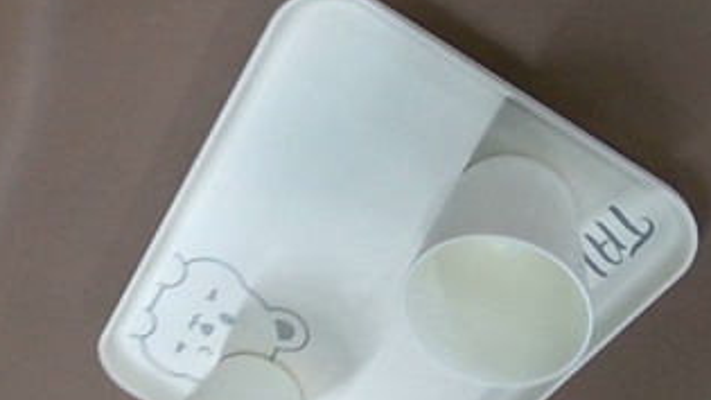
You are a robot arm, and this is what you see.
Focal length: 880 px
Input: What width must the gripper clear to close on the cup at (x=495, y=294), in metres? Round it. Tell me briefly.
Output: To grasp the cup at (x=495, y=294), the gripper must open about 0.07 metres.
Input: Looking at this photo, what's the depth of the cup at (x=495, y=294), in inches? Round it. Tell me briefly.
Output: Measured from the camera, the cup at (x=495, y=294) is 15 inches away.
